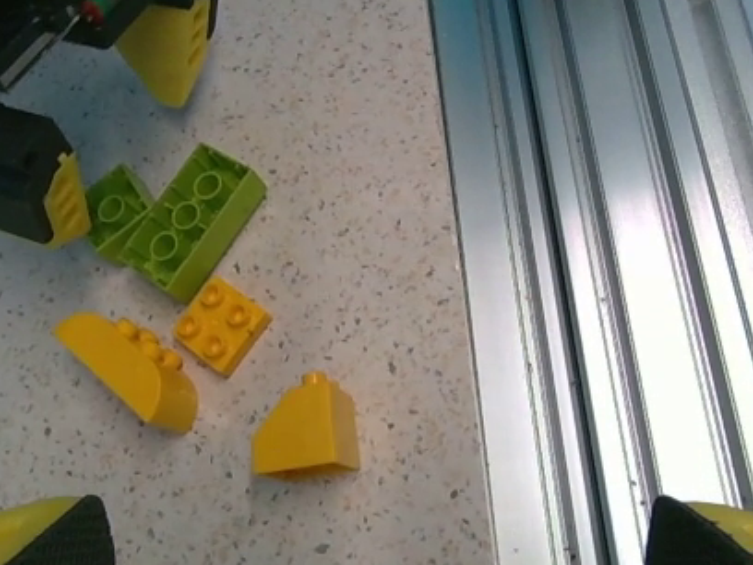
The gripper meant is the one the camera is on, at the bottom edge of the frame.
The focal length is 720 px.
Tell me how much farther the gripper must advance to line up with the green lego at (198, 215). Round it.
0.22 metres in the pointing direction.
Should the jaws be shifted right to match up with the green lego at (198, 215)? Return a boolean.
False
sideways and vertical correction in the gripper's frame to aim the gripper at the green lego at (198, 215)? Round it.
Go 0.08 metres to the left and 0.04 metres down.
